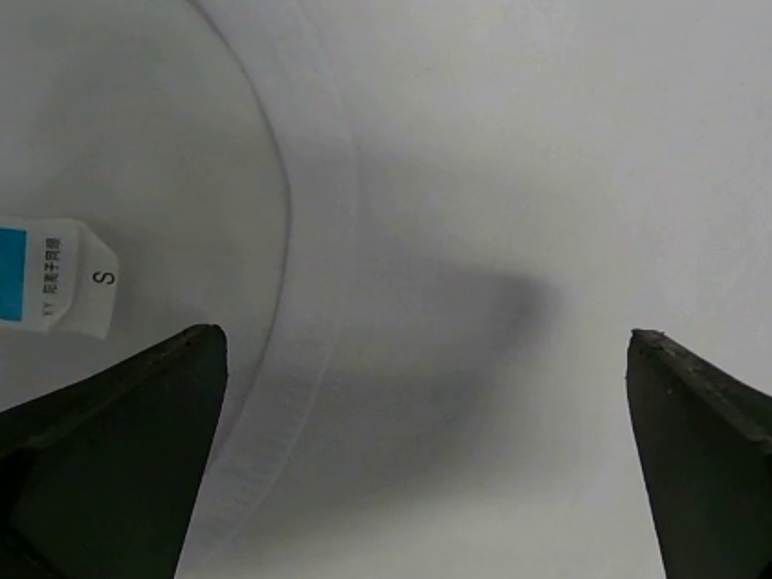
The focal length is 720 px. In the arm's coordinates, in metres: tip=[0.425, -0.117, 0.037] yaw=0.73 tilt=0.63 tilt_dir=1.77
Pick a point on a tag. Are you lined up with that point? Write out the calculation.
Tag: at (39, 275)
Where the gripper would land, going straight down: (393, 304)
Error right in the picture ≈ -0.072 m
Error up in the picture ≈ 0.017 m
Picture right, in the arm's axes = (cos(yaw), sin(yaw)) = (cos(0.73), sin(0.73)) = (0.745, 0.667)
Picture up, in the arm's axes = (-sin(yaw), cos(yaw)) = (-0.667, 0.745)
Move = error right × picture right + error up × picture up = -0.072 × (0.745, 0.667) + 0.017 × (-0.667, 0.745) = (-0.065, -0.035) m
New position = tip + move = (0.425, -0.117) + (-0.065, -0.035) = (0.360, -0.152) m
Length of the move = √((-0.065)² + (-0.035)²) = 0.074 m
Lined up (within 0.02 m)? 0.074 ≥ 0.02, so no
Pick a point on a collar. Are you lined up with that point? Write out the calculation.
Collar: at (307, 184)
Where the gripper would land, going straight down: (393, 304)
Error right in the picture ≈ -0.018 m
Error up in the picture ≈ 0.031 m
Picture right, in the arm's axes = (cos(yaw), sin(yaw)) = (cos(0.73), sin(0.73)) = (0.745, 0.667)
Picture up, in the arm's axes = (-sin(yaw), cos(yaw)) = (-0.667, 0.745)
Move = error right × picture right + error up × picture up = -0.018 × (0.745, 0.667) + 0.031 × (-0.667, 0.745) = (-0.034, 0.011) m
New position = tip + move = (0.425, -0.117) + (-0.034, 0.011) = (0.391, -0.106) m
Length of the move = √((-0.034)² + 0.011²) = 0.036 m
Lined up (within 0.02 m)? 0.036 ≥ 0.02, so no
